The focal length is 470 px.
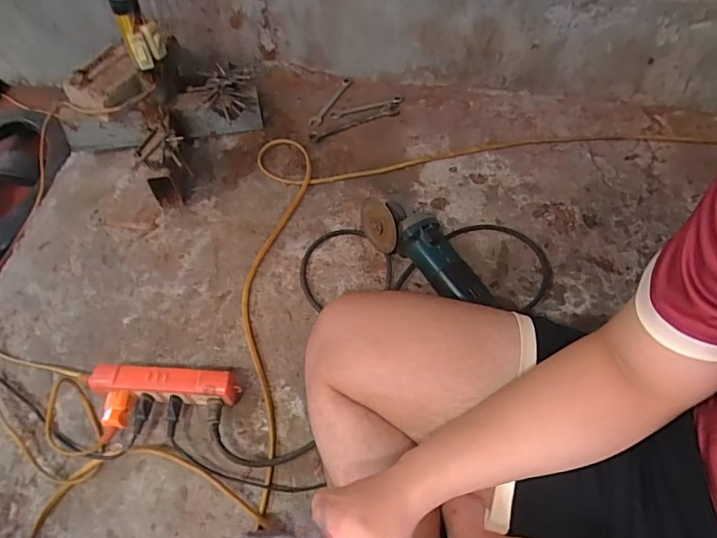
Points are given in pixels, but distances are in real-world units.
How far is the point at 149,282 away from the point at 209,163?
0.261 meters

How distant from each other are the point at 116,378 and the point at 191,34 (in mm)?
655

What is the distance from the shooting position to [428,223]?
2.442ft

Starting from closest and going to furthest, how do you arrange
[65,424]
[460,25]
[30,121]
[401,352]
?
[401,352] → [65,424] → [460,25] → [30,121]

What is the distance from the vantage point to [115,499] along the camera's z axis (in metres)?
0.608

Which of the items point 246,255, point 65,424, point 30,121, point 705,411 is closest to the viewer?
point 705,411

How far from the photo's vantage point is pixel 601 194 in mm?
840

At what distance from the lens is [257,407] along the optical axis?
0.673 meters

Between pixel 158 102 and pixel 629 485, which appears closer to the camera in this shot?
pixel 629 485

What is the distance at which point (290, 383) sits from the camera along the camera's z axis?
2.267ft

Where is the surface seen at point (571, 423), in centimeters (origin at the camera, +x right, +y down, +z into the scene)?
(17.7, 12.8, 39.3)

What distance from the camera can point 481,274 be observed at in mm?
772

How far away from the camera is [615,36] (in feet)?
2.753

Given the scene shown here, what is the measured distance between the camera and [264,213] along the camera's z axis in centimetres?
83.2

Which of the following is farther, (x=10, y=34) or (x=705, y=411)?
(x=10, y=34)

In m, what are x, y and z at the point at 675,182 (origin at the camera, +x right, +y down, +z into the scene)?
(0.567, -0.154, 0.848)

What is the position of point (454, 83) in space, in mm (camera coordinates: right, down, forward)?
(195, -378, 959)

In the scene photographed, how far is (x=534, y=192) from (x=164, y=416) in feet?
2.312

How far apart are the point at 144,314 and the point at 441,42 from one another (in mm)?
718

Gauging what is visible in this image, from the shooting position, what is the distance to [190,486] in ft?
2.023

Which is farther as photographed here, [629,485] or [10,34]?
[10,34]

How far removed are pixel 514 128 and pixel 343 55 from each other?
1.222ft

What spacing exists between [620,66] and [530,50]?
0.550 ft
